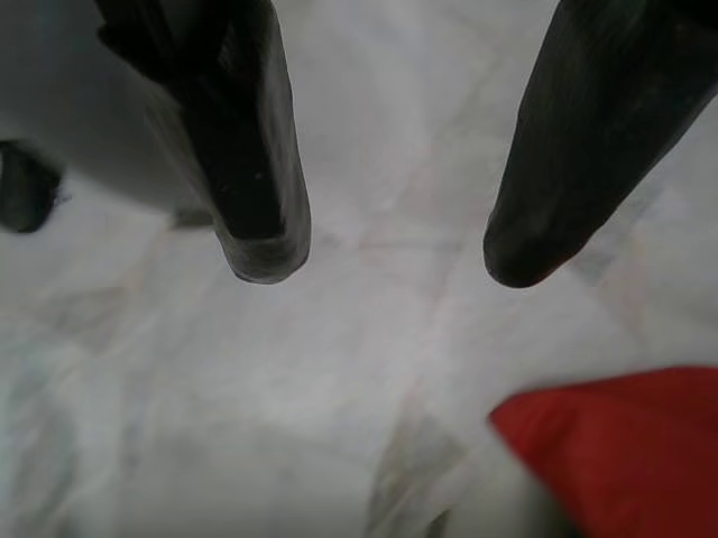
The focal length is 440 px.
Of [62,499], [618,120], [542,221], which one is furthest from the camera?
[62,499]

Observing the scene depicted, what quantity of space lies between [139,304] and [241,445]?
0.24 meters

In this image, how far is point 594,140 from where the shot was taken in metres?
0.06

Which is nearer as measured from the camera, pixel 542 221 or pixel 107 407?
pixel 542 221

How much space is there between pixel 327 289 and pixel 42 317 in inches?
15.04

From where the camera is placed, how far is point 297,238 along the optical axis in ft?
0.28

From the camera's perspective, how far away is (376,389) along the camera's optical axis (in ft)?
2.05

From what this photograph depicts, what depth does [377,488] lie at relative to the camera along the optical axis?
2.061ft

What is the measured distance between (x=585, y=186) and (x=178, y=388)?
62.8cm

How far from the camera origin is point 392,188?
622 millimetres

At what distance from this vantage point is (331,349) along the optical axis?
0.62m

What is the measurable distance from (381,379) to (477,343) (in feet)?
0.48

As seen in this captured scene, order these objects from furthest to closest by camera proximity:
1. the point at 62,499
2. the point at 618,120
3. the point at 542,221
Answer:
the point at 62,499, the point at 542,221, the point at 618,120

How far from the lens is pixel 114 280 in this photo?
1.941 feet

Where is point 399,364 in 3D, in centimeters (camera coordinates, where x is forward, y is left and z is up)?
(62.6, -5.3, -12.8)

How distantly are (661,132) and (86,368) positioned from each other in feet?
2.25

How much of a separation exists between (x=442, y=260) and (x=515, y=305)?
0.424ft

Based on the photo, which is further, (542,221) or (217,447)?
(217,447)

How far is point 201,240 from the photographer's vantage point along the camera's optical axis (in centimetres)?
60.2

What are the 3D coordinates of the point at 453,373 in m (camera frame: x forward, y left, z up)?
(0.634, -0.132, -0.143)

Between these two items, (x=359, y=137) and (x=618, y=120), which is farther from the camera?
(x=359, y=137)

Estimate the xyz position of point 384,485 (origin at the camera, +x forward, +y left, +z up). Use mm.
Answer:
(629, -31, -303)

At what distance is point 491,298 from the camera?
25.16 inches
